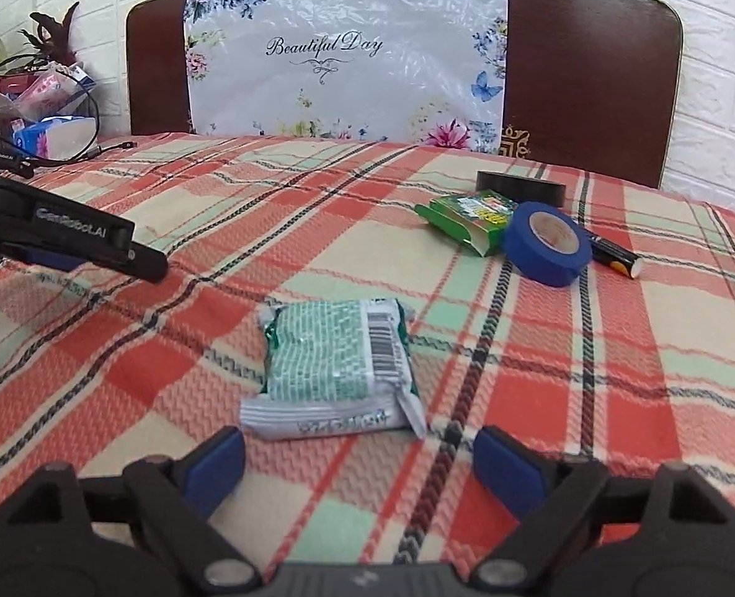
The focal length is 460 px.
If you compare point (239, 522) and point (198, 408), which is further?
point (198, 408)

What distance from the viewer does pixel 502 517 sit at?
12.5cm

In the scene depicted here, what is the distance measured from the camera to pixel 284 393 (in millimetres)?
152

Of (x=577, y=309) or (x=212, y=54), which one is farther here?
(x=212, y=54)

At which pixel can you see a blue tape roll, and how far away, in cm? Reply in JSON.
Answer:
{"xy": [547, 242], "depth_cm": 25.5}

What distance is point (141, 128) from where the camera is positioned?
726mm

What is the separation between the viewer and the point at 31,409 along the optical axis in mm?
156

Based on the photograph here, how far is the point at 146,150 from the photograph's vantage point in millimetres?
566

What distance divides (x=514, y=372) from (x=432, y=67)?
0.450 metres

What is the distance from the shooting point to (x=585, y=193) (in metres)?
0.399

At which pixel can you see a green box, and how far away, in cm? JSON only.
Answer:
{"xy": [468, 217], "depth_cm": 29.5}

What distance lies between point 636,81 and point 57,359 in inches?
23.04

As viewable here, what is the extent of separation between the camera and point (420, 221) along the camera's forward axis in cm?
33.3

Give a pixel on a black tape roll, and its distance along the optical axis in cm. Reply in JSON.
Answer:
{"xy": [521, 188], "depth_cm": 33.1}

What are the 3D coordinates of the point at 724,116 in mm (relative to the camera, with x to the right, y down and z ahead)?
(434, -231, 406)

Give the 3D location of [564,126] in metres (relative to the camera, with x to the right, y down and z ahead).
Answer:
(0.231, -0.206, 0.482)

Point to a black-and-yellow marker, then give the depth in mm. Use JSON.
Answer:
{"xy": [615, 259], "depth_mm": 274}

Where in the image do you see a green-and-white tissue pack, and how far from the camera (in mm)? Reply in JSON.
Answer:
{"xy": [335, 375], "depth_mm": 149}

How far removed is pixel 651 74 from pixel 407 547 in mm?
542

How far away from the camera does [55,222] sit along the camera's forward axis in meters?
0.145

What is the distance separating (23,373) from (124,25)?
0.768 meters

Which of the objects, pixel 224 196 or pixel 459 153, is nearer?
pixel 224 196
